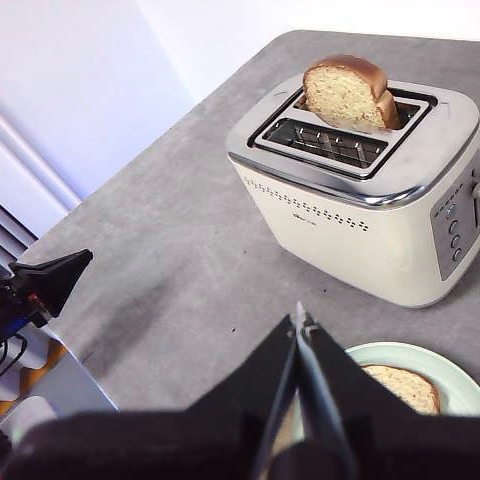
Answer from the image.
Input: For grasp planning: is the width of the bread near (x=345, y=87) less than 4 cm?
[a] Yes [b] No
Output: [b] No
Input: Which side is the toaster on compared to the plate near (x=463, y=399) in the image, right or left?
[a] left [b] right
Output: [a] left
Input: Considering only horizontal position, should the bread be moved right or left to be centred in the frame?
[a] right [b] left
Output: [b] left
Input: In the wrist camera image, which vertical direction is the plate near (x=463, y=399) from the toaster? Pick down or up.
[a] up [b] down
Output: [b] down
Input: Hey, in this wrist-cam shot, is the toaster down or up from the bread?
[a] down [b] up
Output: [a] down
